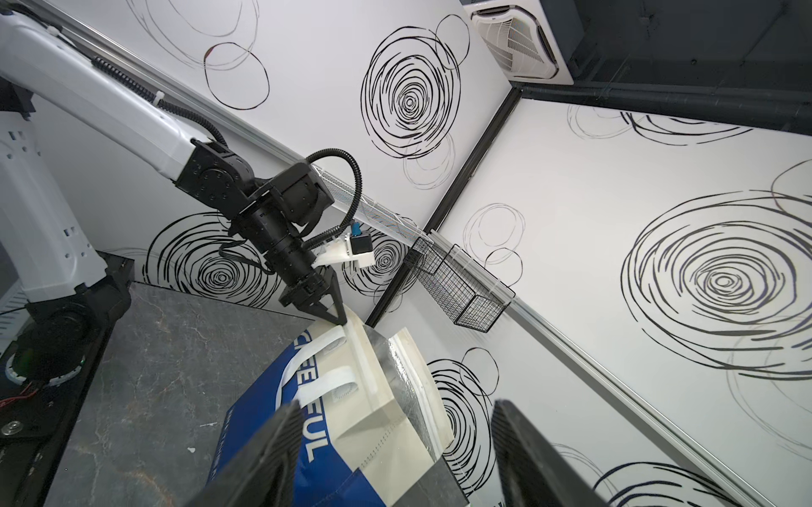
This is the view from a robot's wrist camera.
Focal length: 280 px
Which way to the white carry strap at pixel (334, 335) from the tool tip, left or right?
Easy: left.
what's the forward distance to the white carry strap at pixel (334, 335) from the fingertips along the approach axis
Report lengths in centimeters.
Estimated 27.3 centimetres.
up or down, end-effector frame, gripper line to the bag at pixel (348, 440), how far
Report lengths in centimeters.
22.1 centimetres down relative to the gripper axis.
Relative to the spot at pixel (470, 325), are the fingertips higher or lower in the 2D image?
The fingertips are lower in the 2D image.
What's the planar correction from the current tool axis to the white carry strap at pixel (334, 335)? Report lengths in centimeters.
You'd move 10.0 centimetres to the left and 21.2 centimetres down.
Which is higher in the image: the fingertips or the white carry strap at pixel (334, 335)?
In the image, the white carry strap at pixel (334, 335) appears higher than the fingertips.
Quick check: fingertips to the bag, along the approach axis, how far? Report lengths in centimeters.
Around 12.8 centimetres to go.
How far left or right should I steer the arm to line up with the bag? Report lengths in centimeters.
Probably 5.6 centimetres to the left.
